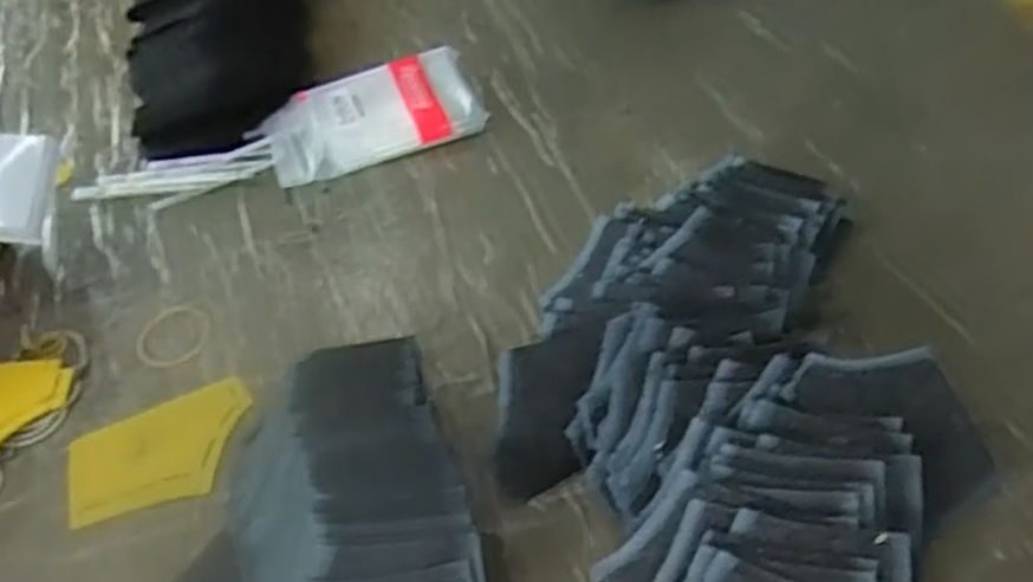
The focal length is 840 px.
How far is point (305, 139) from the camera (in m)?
0.661
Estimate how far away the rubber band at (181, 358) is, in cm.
55.7
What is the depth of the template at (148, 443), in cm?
49.3
